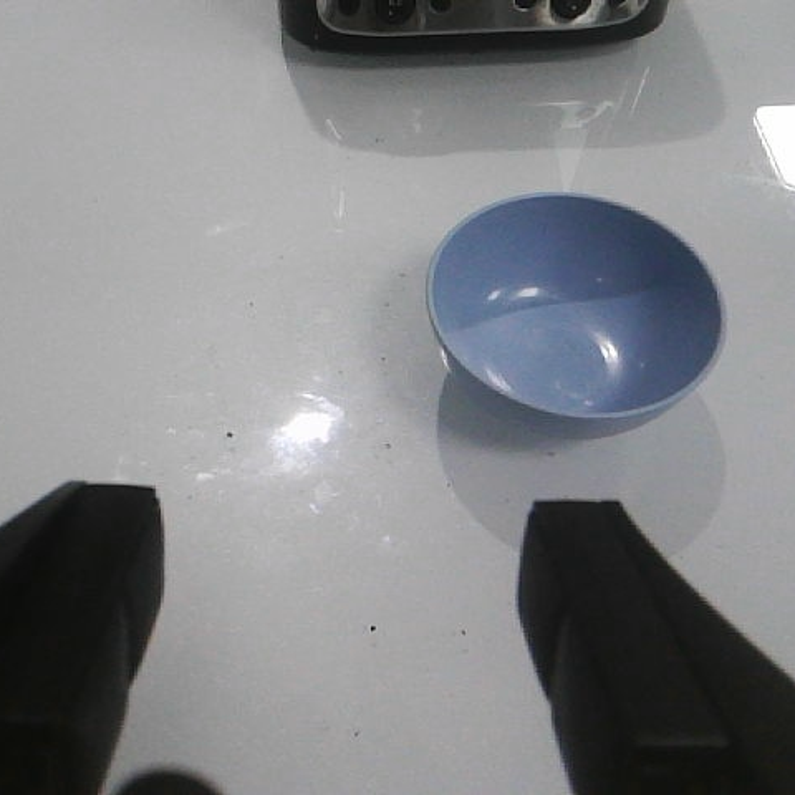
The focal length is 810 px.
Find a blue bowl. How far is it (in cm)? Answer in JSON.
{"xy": [568, 298], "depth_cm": 43.4}
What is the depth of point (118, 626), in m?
0.091
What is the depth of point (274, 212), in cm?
48.9
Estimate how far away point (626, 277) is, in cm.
41.8
